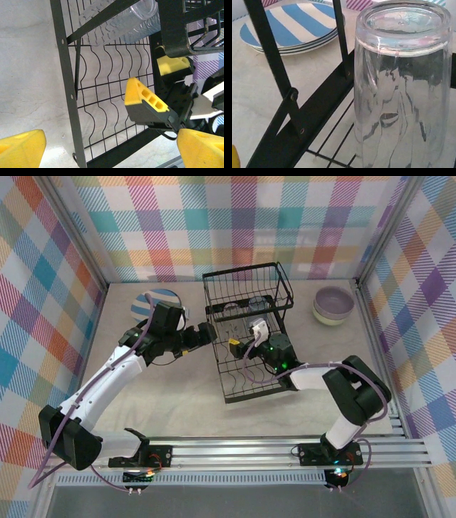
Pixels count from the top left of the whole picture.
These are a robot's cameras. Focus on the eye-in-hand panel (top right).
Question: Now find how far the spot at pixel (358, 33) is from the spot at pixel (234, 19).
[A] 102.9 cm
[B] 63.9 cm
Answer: [B] 63.9 cm

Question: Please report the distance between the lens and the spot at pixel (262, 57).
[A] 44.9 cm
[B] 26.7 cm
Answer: [A] 44.9 cm

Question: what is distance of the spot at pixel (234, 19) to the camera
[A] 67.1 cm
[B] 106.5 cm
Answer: [A] 67.1 cm

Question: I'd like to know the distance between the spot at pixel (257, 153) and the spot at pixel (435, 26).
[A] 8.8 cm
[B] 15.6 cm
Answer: [B] 15.6 cm

